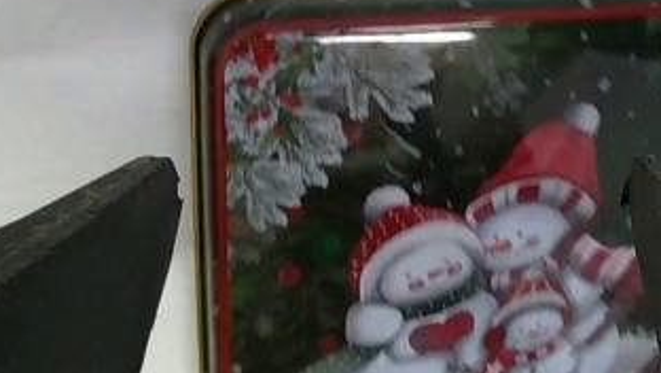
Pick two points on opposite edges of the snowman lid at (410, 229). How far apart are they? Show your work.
Physical size ~ 2.6 cm
Opposite edges: (354, 250), (454, 214)
Apparent size = sqrt((454 - 354)**2 + (250 - 214)**2) = 106 px
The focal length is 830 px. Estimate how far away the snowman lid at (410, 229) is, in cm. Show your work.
Depth = focal length * physical size / apparent size = 830 * 2.6 / 106 = 20.4 cm
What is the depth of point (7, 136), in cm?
17.7
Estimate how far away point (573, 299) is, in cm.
24.0
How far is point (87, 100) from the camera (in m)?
0.18
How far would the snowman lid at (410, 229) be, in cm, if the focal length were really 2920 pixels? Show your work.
Depth = focal length * physical size / apparent size = 2920 * 2.6 / 106 = 71.6 cm
